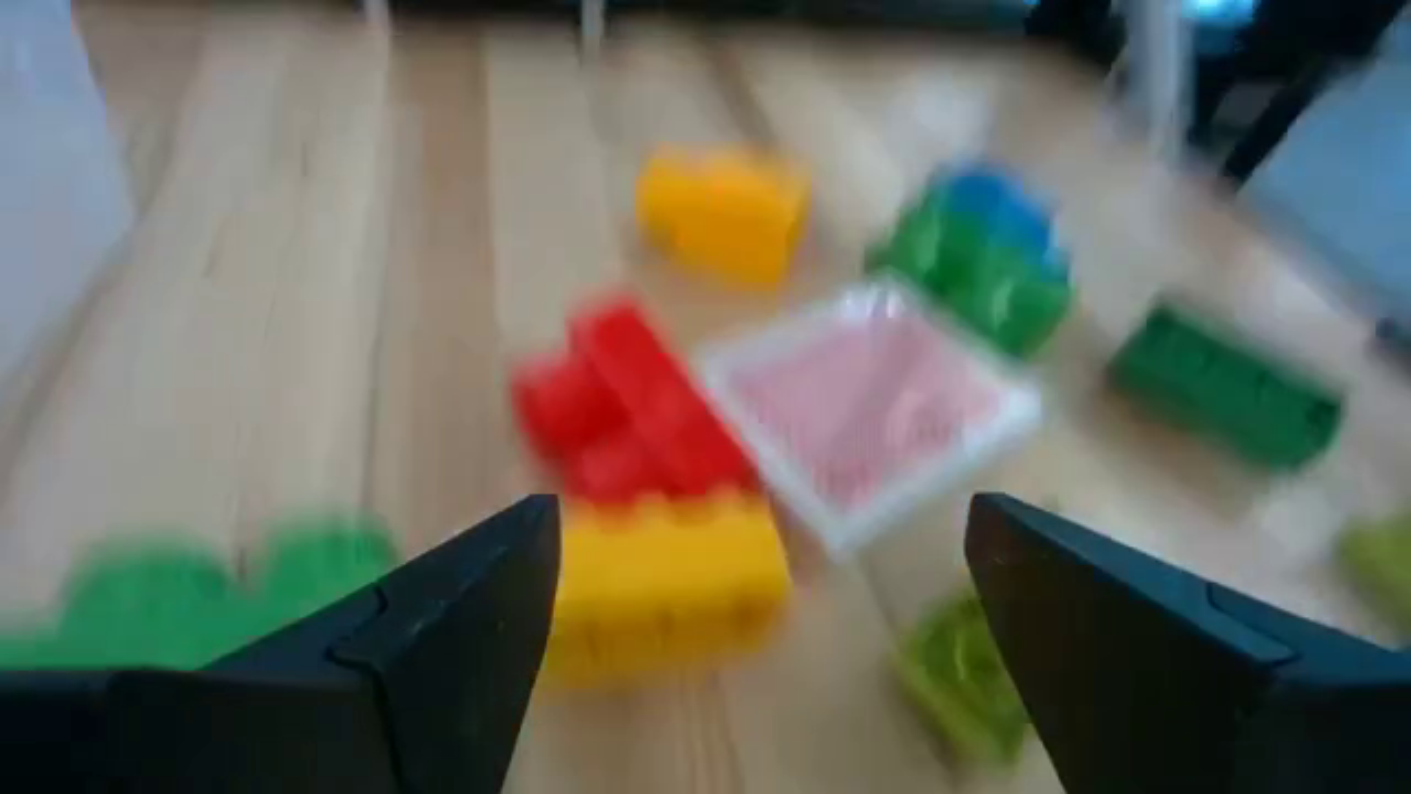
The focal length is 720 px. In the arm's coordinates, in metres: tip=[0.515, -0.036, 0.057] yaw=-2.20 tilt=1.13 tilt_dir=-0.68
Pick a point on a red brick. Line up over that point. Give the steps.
Red brick: at (622, 409)
Spot straight below the gripper: (725, 700)
Gap right in the picture ≈ -0.028 m
Gap up in the picture ≈ 0.054 m
Picture right, in the arm's axes = (cos(yaw), sin(yaw)) = (cos(-2.20), sin(-2.20)) = (-0.589, -0.808)
Picture up, in the arm's axes = (-sin(yaw), cos(yaw)) = (0.808, -0.589)
Move = gap right × picture right + gap up × picture up = -0.028 × (-0.589, -0.808) + 0.054 × (0.808, -0.589) = (0.060, -0.009) m
New position = tip + move = (0.515, -0.036) + (0.060, -0.009) = (0.575, -0.045) m
Distance to move = √(0.060² + (-0.009)²) = 0.061 m
Lined up to begin with (within 0.02 m)? 0.061 ≥ 0.02, so no
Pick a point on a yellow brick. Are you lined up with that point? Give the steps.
Yellow brick: at (664, 578)
Spot straight below the gripper: (725, 700)
Gap right in the picture ≈ -0.016 m
Gap up in the picture ≈ 0.010 m
Picture right, in the arm's axes = (cos(yaw), sin(yaw)) = (cos(-2.20), sin(-2.20)) = (-0.589, -0.808)
Picture up, in the arm's axes = (-sin(yaw), cos(yaw)) = (0.808, -0.589)
Move = gap right × picture right + gap up × picture up = -0.016 × (-0.589, -0.808) + 0.010 × (0.808, -0.589) = (0.018, 0.007) m
New position = tip + move = (0.515, -0.036) + (0.018, 0.007) = (0.533, -0.029) m
Distance to move = √(0.018² + 0.007²) = 0.019 m
Lined up (within 0.02 m)? 0.019 < 0.02, so yes
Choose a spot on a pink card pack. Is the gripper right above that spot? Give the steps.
Pink card pack: at (865, 409)
Spot straight below the gripper: (725, 700)
Gap right in the picture ≈ 0.037 m
Gap up in the picture ≈ 0.074 m
Picture right, in the arm's axes = (cos(yaw), sin(yaw)) = (cos(-2.20), sin(-2.20)) = (-0.589, -0.808)
Picture up, in the arm's axes = (-sin(yaw), cos(yaw)) = (0.808, -0.589)
Move = gap right × picture right + gap up × picture up = 0.037 × (-0.589, -0.808) + 0.074 × (0.808, -0.589) = (0.038, -0.073) m
New position = tip + move = (0.515, -0.036) + (0.038, -0.073) = (0.553, -0.109) m
Distance to move = √(0.038² + (-0.073)²) = 0.082 m
Lined up (within 0.02 m)? 0.082 ≥ 0.02, so no
